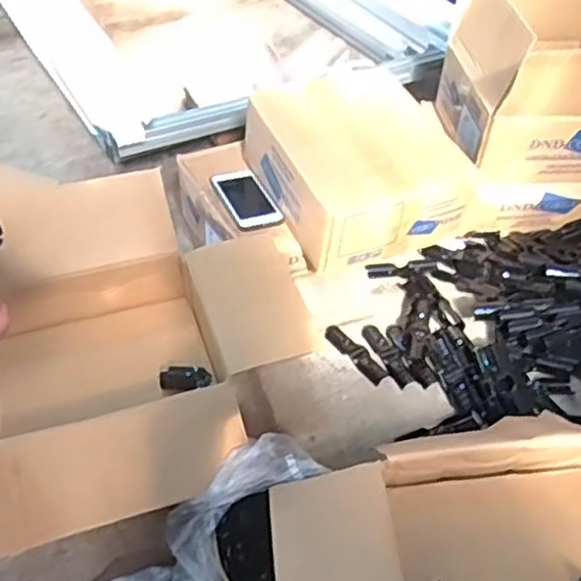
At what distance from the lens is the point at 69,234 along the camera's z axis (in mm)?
1119

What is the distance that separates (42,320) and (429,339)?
0.590 m

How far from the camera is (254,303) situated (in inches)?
40.15

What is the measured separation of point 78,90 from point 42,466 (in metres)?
1.044

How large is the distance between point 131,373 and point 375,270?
48.2 centimetres

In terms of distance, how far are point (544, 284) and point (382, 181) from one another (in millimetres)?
318

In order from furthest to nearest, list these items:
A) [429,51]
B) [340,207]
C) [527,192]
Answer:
[429,51]
[527,192]
[340,207]

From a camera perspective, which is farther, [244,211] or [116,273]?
[244,211]

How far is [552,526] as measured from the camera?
0.837 meters

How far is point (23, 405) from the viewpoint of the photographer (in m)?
1.013

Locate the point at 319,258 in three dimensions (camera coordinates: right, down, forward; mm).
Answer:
(44, -48, 1116)

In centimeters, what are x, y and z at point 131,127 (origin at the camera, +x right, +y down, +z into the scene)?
(-33.9, -34.7, 155.9)

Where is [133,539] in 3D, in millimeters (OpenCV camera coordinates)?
(-197, 313, 910)

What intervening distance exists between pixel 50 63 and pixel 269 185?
802mm

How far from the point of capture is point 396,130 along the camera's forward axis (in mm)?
1206

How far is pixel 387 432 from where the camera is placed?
3.463 feet

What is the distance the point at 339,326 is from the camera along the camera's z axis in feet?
3.909

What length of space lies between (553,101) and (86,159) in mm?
937

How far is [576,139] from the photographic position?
48.31 inches

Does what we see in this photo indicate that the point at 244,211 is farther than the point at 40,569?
Yes

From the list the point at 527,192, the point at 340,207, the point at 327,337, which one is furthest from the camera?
the point at 527,192

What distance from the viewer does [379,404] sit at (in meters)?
1.082

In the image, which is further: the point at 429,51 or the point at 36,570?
the point at 429,51
